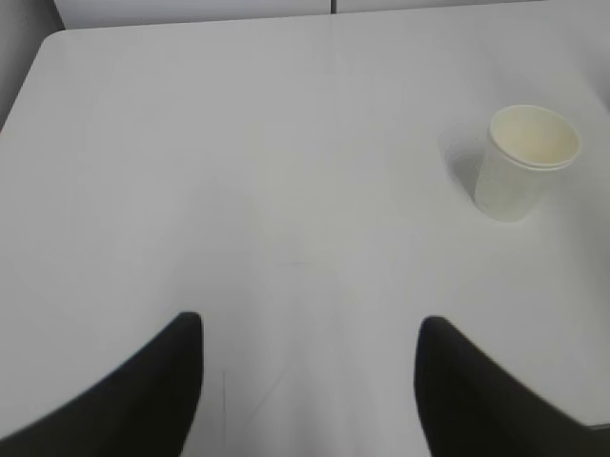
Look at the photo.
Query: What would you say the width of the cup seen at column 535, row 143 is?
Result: 6.2 centimetres
